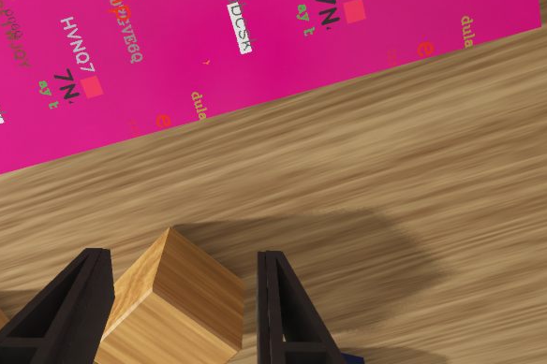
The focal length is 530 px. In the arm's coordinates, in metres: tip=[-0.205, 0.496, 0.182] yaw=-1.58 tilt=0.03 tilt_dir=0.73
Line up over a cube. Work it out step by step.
Cube: pixel (174, 309)
Going straight down, the gripper lands at: (216, 130)
Offset right in the picture ~ -0.012 m
Offset up in the picture ~ -0.049 m
Picture right, in the arm's axes = (cos(yaw), sin(yaw)) = (cos(-1.58), sin(-1.58)) = (-0.009, -1.000)
Picture up, in the arm's axes = (-sin(yaw), cos(yaw)) = (1.000, -0.009)
Move = offset right * picture right + offset up * picture up = -0.012 * (-0.009, -1.000) + (-0.049) * (1.000, -0.009) = (-0.049, 0.012) m
Goal = tip + move = (-0.205, 0.496) + (-0.049, 0.012) = (-0.254, 0.508) m
Distance to move = sqrt((-0.049)**2 + 0.012**2) = 0.050 m
Lined up to begin with (within 0.02 m)? 0.050 >= 0.02, so no
